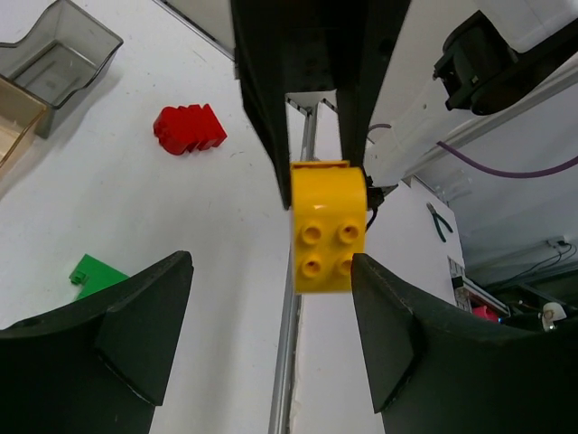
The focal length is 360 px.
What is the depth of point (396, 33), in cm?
15.6
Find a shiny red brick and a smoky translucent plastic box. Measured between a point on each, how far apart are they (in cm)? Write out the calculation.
Shiny red brick: pixel (189, 129), depth: about 51.6 cm
Smoky translucent plastic box: pixel (91, 61), depth: about 49.1 cm
Gap in the image plane: about 15.9 cm
Depth gap = 51.6 - 49.1 = 2.5 cm
Total distance = sqrt(gap in the image plane^2 + depth gap^2) = sqrt(15.9^2 + 2.5^2) = 16.1 cm
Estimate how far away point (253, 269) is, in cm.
53.0
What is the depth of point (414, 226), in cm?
92.0
